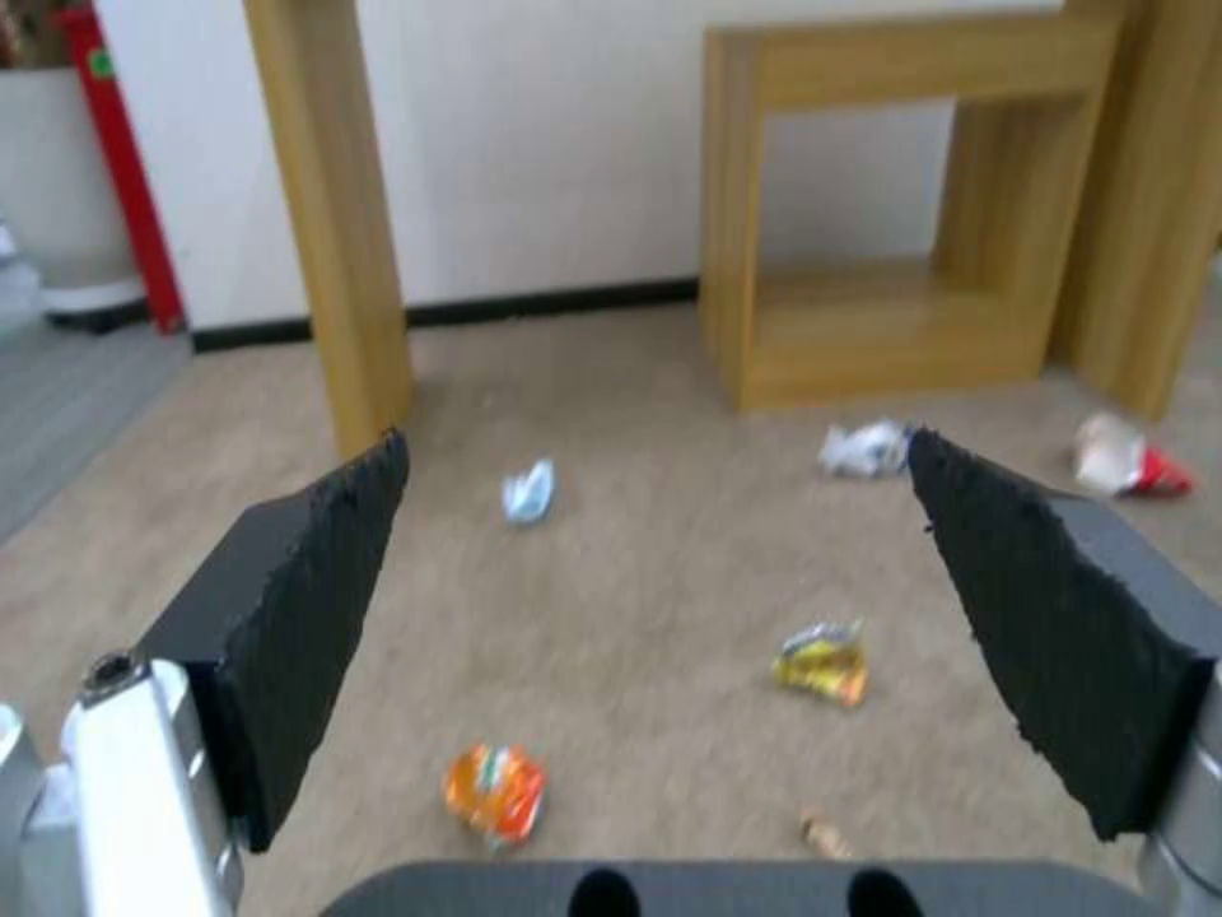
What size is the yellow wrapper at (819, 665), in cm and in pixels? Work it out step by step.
Actual size ~ 9.9 cm
Endpoints: (773, 669), (865, 663)
Size in pixels = sqrt((865 - 773)**2 + (669 - 663)**2) = 92 px
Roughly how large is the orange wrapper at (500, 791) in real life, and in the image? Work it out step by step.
Actual size ~ 8.8 cm
Endpoints: (460, 756), (533, 821)
Size in pixels = sqrt((533 - 460)**2 + (821 - 756)**2) = 98 px
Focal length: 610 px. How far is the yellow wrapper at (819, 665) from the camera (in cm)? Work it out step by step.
Depth = focal length * actual size / size in pixels = 610 * 9.9 / 92 = 65.6 cm
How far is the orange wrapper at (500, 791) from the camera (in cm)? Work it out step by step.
Depth = focal length * actual size / size in pixels = 610 * 8.8 / 98 = 54.8 cm
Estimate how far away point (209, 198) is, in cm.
136.9
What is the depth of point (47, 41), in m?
1.509
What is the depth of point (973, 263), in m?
1.270
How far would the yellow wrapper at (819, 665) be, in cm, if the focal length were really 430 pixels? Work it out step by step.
Depth = focal length * actual size / size in pixels = 430 * 9.9 / 92 = 46.3 cm
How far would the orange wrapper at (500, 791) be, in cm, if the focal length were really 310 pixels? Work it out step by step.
Depth = focal length * actual size / size in pixels = 310 * 8.8 / 98 = 27.8 cm
